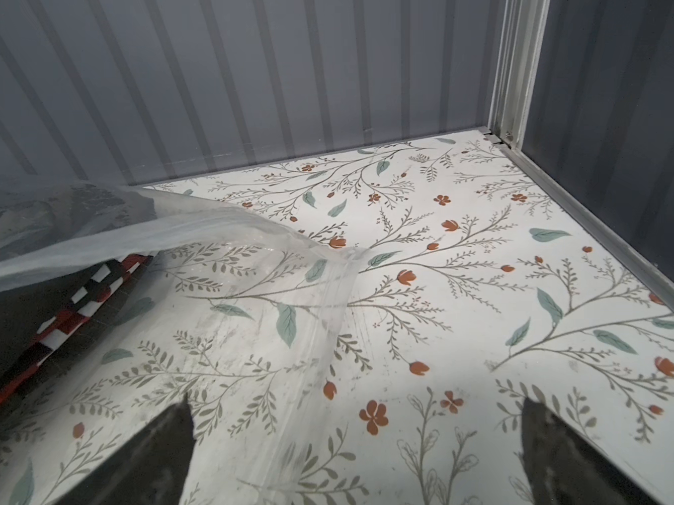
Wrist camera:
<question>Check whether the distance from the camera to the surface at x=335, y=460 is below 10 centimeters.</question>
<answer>No.</answer>
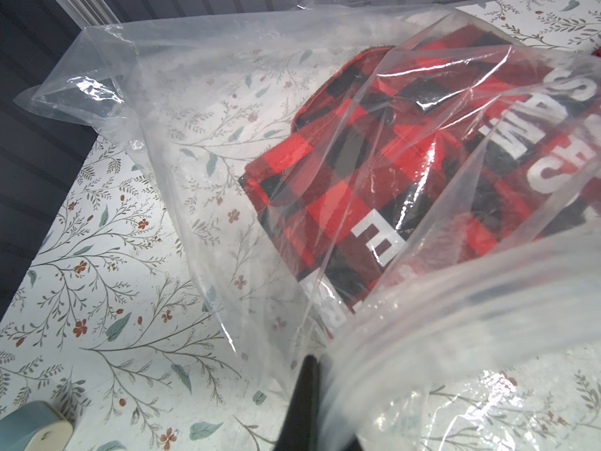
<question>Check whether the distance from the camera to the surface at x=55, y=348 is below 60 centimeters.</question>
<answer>Yes.</answer>
